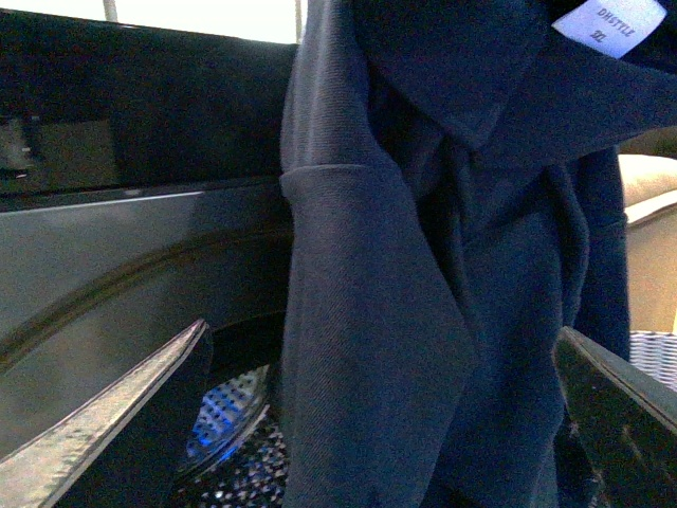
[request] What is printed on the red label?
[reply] The label is white, with dark lettering.
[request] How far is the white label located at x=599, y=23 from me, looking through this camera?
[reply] 146 millimeters
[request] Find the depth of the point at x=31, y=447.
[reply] 61 millimeters
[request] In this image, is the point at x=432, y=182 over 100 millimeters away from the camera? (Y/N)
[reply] Y
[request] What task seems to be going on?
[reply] Handling laundry at a washing machine
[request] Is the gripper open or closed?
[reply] The gripper is open, with its fingers wide apart.
